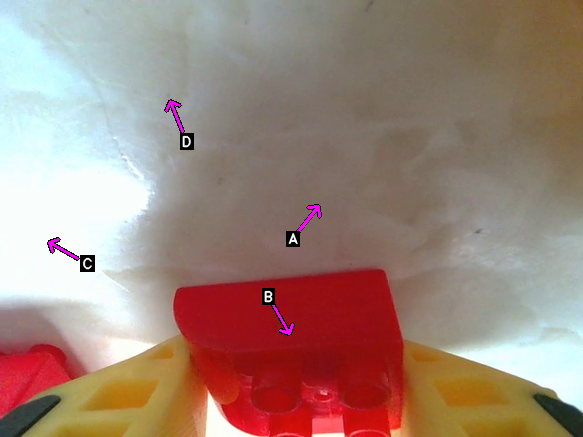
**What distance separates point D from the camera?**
6.0 centimeters

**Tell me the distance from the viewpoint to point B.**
7.3 centimeters

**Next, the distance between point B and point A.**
2.6 centimeters

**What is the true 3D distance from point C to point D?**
4.3 centimeters

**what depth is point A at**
7.1 centimeters

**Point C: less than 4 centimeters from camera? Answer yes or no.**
No

